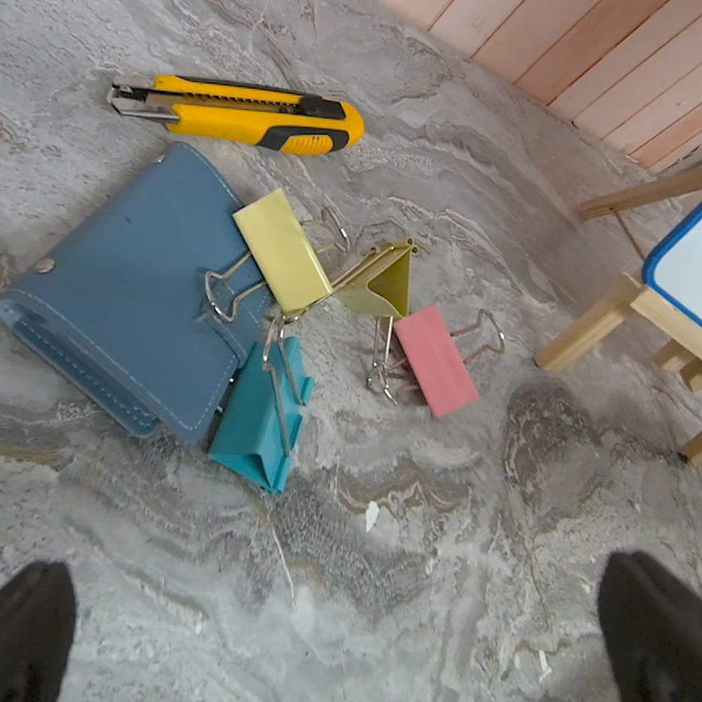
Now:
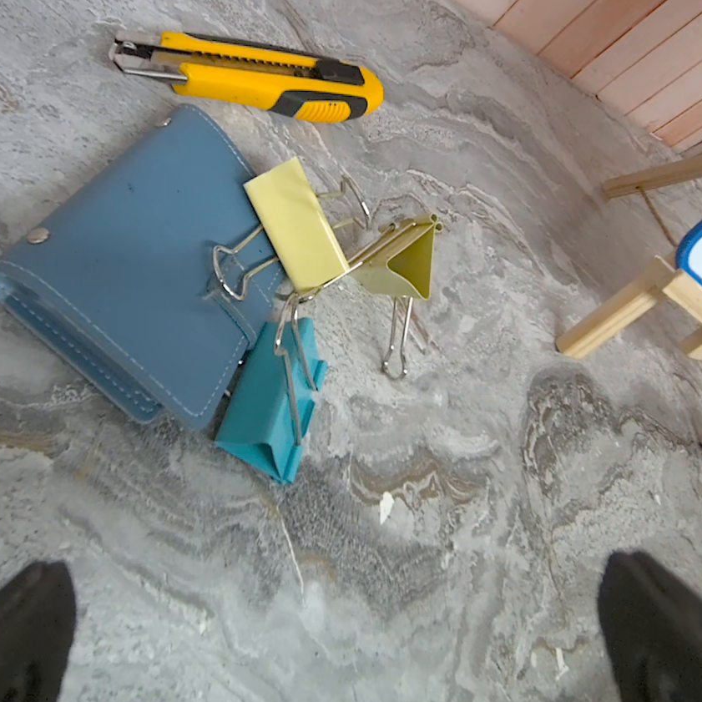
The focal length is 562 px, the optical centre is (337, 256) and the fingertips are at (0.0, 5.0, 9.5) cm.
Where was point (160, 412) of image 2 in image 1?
[158, 427]
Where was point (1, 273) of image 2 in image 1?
[10, 300]
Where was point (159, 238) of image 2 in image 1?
[156, 265]
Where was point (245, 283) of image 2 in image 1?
[235, 305]
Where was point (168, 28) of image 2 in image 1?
[161, 72]
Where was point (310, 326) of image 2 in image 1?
[296, 345]
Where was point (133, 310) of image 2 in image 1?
[131, 332]
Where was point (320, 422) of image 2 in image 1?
[307, 436]
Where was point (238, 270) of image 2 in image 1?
[228, 293]
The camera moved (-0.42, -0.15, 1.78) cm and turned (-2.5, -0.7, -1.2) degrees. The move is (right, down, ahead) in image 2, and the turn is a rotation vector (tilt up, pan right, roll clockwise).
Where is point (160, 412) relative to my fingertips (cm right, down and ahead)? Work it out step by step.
In image 1: (158, 427)
Lens distortion: small, but non-square pixels can throw off triangulation
Depth by eye ≈ 18.6 cm
Right of the camera ≈ -5.8 cm
Down from the camera ≈ 4.8 cm
From the fingertips = (right, down, depth) - fingertips = (-5.8, 4.8, 18.6) - (0.0, 5.0, 9.5) = (-5.8, -0.2, 9.1) cm
Would closing now pinch that exact spot? no
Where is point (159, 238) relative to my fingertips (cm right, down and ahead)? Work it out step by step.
In image 1: (156, 265)
Lens distortion: small
Without the rotation = (156, 265) rotated by (2.5, 0.7, 1.2) degrees = (164, 237)
Parallax in x = 164 - 159 = 5 px, too small to triangulate
Depth by eye ≈ 19.7 cm
Right of the camera = (x - centre x) × depth / focal length = (159 - 337) × 19.7 / 562 = -6.2 cm
Down from the camera = (y - centre y) × depth / focal length = (238 - 256) × 19.7 / 562 = -0.6 cm
From the fingertips = (right, down, depth) - fingertips = (-6.2, -0.6, 19.7) - (0.0, 5.0, 9.5) = (-6.2, -5.6, 10.2) cm
Would closing now pinch that exact spot? no
